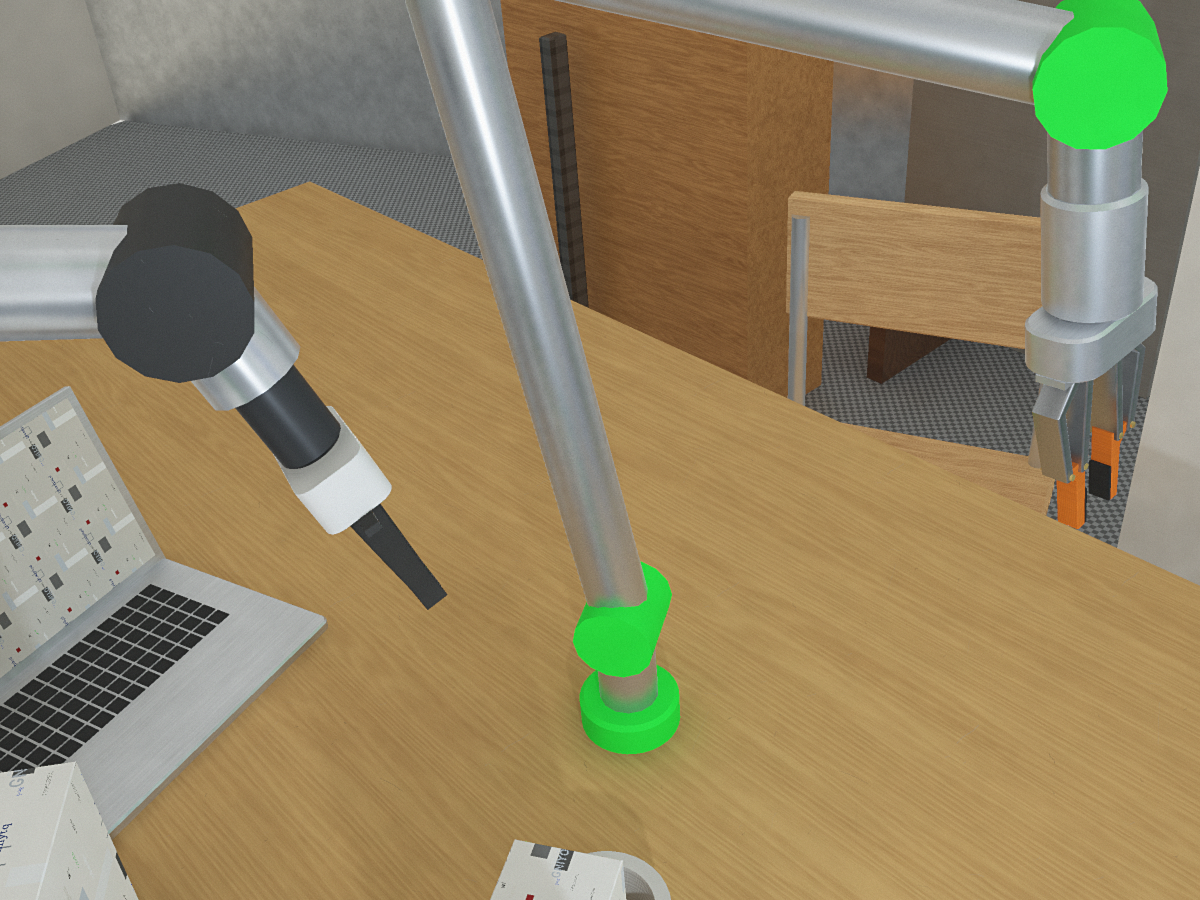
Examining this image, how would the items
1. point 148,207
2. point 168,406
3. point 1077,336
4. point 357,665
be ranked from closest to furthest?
1. point 148,207
2. point 1077,336
3. point 357,665
4. point 168,406

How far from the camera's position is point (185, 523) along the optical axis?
4.585ft

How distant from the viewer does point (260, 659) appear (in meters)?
1.188

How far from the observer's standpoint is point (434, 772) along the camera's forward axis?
107.3 cm

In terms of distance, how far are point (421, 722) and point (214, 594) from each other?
295mm

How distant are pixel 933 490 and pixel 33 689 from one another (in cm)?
93.7

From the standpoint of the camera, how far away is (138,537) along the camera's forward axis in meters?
1.303

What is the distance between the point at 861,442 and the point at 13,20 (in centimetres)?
412.0

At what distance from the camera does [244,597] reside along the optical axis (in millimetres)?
1266

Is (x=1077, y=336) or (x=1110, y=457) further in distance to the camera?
(x=1110, y=457)

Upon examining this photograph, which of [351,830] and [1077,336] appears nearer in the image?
[1077,336]

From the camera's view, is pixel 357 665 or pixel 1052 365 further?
pixel 357 665

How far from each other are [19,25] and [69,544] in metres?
3.917

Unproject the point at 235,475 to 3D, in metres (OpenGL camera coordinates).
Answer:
(-0.433, -0.030, -1.470)

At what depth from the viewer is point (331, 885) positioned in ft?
3.231

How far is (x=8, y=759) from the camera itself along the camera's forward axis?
1102mm

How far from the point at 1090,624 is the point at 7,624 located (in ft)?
3.377

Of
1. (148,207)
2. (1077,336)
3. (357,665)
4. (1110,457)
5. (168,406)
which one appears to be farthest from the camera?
(168,406)

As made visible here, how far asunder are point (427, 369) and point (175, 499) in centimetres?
37.3

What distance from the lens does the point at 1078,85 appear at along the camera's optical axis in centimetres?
66.2

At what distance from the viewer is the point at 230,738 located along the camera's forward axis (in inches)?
44.19

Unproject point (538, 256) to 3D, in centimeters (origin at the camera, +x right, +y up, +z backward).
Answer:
(-4.2, 13.2, -84.5)

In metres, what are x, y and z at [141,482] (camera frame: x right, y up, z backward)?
(-0.545, -0.039, -1.471)
